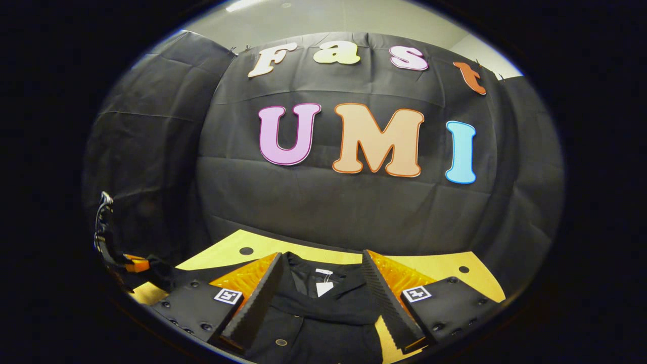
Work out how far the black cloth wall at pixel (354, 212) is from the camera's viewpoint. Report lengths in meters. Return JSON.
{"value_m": 0.64}
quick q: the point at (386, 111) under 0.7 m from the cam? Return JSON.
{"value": true}
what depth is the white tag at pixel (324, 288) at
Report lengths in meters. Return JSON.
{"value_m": 0.39}
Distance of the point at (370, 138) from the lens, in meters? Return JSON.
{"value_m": 0.56}
